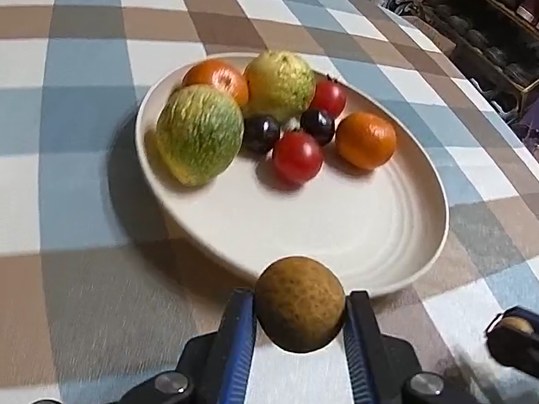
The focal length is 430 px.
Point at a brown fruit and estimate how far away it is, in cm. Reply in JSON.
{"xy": [300, 305], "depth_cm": 11.8}
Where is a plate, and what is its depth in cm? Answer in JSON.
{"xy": [431, 199], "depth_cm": 34.1}
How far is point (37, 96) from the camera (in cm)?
28.5
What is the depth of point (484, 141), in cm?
52.5
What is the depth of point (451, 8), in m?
2.098
